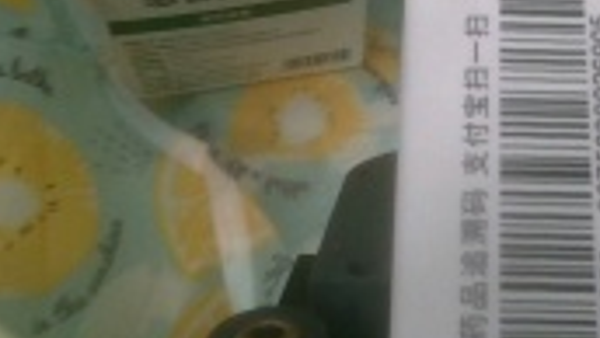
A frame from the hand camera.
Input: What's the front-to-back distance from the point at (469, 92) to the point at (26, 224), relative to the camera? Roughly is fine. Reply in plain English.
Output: Along the optical axis, the point at (26, 224) lies beyond the point at (469, 92) by 13 cm.
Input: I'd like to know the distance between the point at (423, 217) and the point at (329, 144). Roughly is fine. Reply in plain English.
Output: In the real scene, the point at (423, 217) and the point at (329, 144) are separated by 18 cm, point to point.
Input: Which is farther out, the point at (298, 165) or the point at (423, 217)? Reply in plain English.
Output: Between the point at (298, 165) and the point at (423, 217), the object deeper in the scene is the point at (298, 165).
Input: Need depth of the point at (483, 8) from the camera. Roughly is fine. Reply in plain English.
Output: The camera is separated from the point at (483, 8) by 8 cm.
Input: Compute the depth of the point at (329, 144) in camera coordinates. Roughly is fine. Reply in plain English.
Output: Relative to the camera, the point at (329, 144) sits at a depth of 25 cm.
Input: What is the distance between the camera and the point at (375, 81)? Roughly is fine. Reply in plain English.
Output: The z-distance from the camera to the point at (375, 81) is 26 cm.
